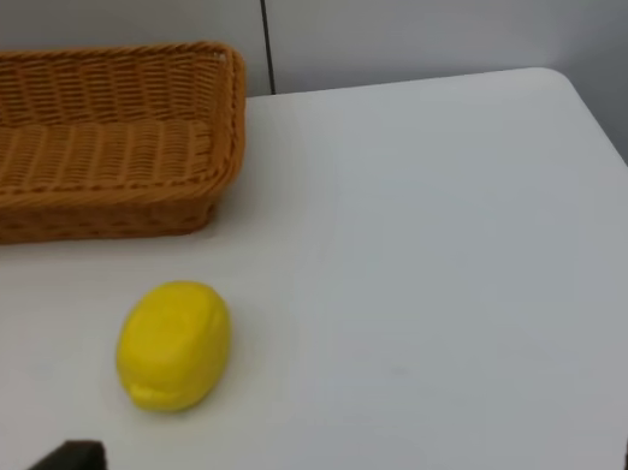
A grasp on the lemon seen at <176, 335> requires a jaw opening of about 65 millimetres.
Of the two, the lemon seen at <176, 335> and the tan basket, the farther is the tan basket.
The tan basket seen at <100, 143> and the lemon seen at <176, 335> sit about 286 millimetres from each other.
